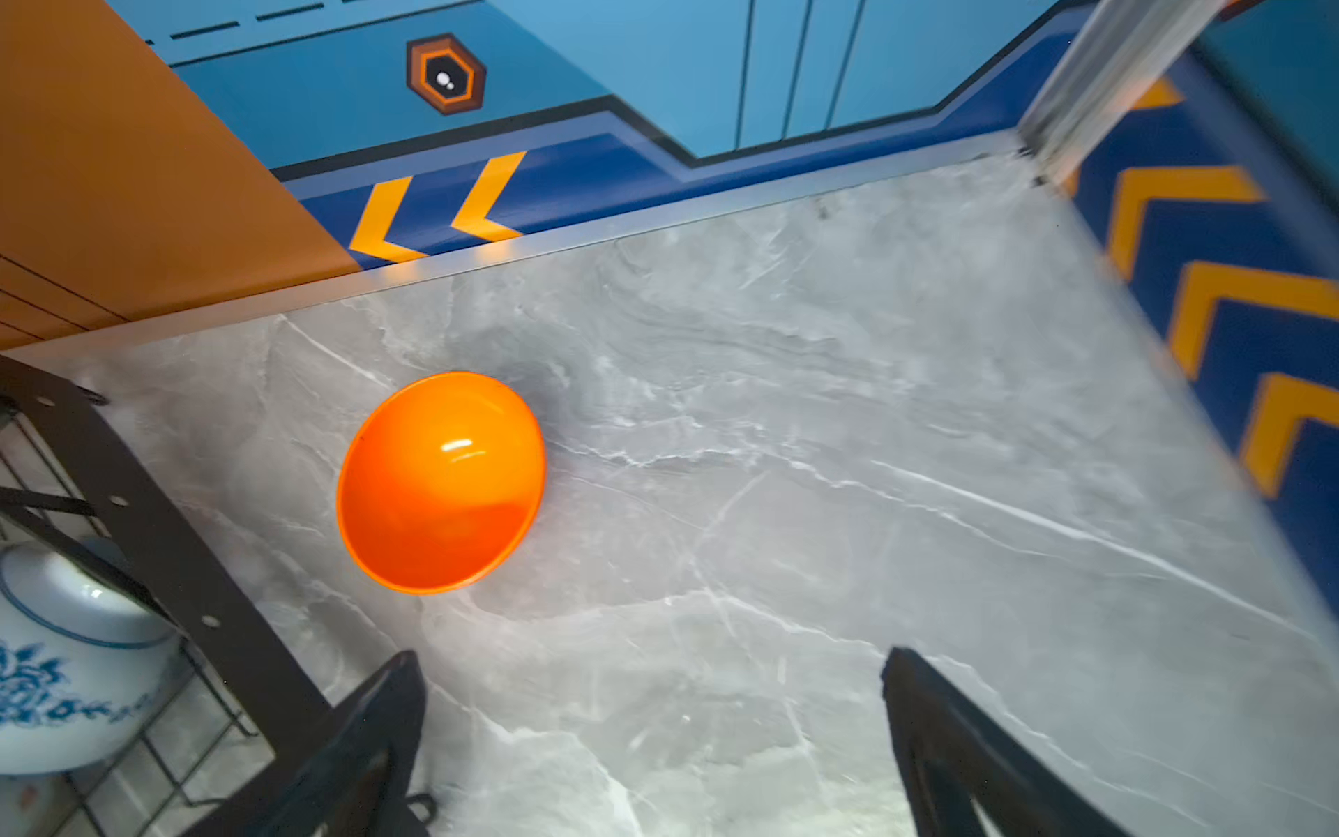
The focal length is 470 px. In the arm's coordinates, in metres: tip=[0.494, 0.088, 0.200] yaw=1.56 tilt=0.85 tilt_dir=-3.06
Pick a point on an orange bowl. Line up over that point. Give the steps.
Orange bowl: at (439, 495)
Where the gripper would land: (682, 628)
Gap right in the picture ≈ -0.143 m
Gap up in the picture ≈ 0.070 m
Picture right, in the arm's axes = (cos(yaw), sin(yaw)) = (cos(1.56), sin(1.56)) = (0.011, 1.000)
Picture up, in the arm's axes = (-sin(yaw), cos(yaw)) = (-1.000, 0.011)
Move = gap right * picture right + gap up * picture up = -0.143 * (0.011, 1.000) + 0.070 * (-1.000, 0.011) = (-0.072, -0.142) m
Target = tip + move = (0.494, 0.088) + (-0.072, -0.142) = (0.422, -0.054) m
Length of the move = sqrt((-0.072)^2 + (-0.142)^2) = 0.159 m
Lined up before the move (within 0.02 m)? 0.159 >= 0.02, so no
